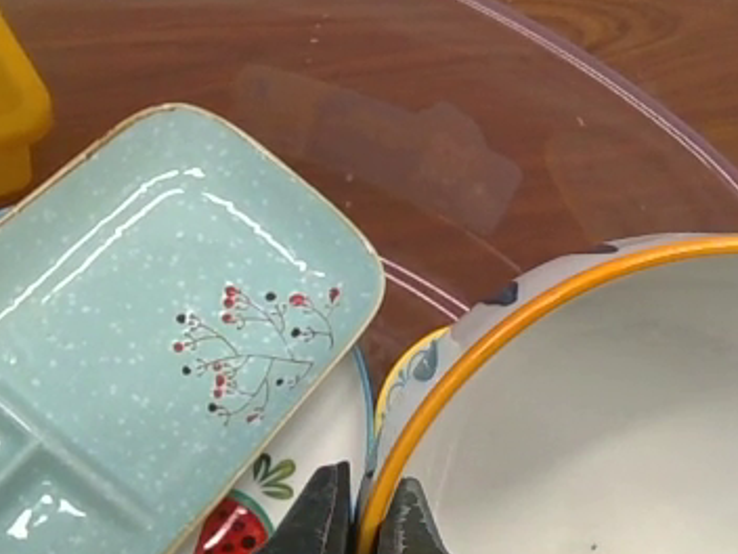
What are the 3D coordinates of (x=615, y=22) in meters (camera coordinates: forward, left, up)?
(0.626, -0.186, 0.191)

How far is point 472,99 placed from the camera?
37.3 cm

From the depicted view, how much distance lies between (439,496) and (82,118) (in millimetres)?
304

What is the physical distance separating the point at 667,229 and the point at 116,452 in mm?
248

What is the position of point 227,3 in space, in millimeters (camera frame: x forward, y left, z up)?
(359, 59, 114)

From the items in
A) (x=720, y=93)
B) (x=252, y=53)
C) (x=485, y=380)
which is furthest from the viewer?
(x=720, y=93)

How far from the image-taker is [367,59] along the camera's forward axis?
14.70 inches

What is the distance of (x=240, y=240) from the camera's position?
35.9 centimetres

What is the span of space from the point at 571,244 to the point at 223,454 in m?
0.20

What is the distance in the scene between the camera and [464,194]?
41.1 cm

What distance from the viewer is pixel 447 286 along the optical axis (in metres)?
0.45

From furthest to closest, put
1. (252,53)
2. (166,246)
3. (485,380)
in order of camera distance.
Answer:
(252,53)
(166,246)
(485,380)

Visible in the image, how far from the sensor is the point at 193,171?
36.0cm

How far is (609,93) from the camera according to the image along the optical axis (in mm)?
339

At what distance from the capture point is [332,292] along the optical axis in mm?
354

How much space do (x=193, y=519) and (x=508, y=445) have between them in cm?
17.3

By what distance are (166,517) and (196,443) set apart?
0.104ft

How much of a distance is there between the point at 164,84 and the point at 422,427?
310 millimetres

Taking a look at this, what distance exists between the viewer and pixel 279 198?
14.15 inches

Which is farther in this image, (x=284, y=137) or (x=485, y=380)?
(x=284, y=137)

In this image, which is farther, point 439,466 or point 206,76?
point 206,76

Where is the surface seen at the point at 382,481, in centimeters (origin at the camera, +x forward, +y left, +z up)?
(11.9, -0.2, -3.0)

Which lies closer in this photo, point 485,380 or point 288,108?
point 485,380
